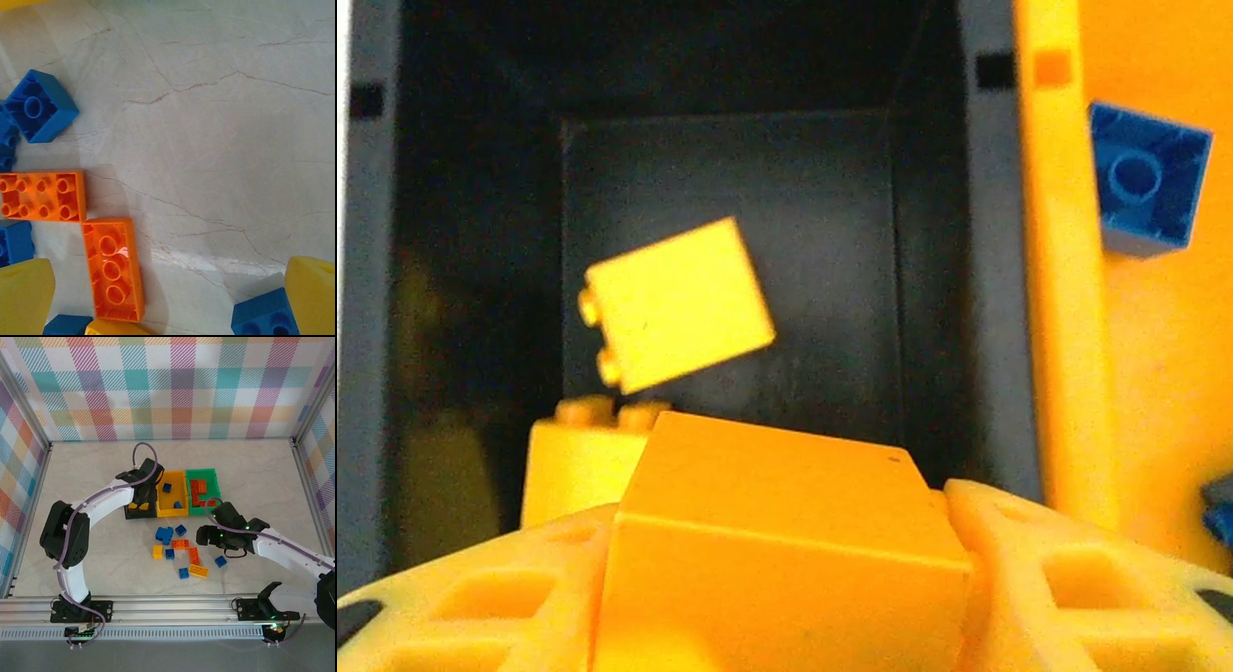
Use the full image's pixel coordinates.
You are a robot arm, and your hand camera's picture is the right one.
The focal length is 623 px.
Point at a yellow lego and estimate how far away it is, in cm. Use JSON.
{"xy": [773, 486], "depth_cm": 7.2}
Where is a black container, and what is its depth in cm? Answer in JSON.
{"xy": [372, 307], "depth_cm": 10.8}
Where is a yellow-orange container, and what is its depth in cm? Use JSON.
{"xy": [1055, 307], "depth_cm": 10.1}
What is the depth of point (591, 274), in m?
0.151
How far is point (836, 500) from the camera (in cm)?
7.1
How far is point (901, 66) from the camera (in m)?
0.157
